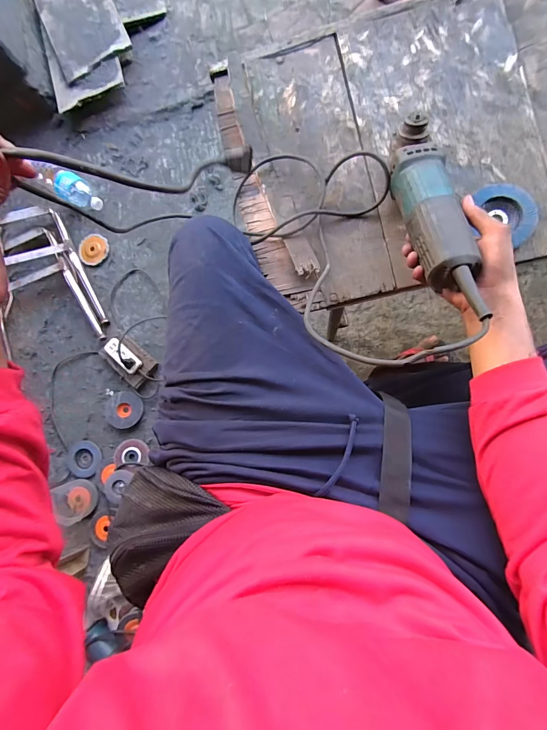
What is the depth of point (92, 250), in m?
0.976
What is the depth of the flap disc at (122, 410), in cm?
93.4
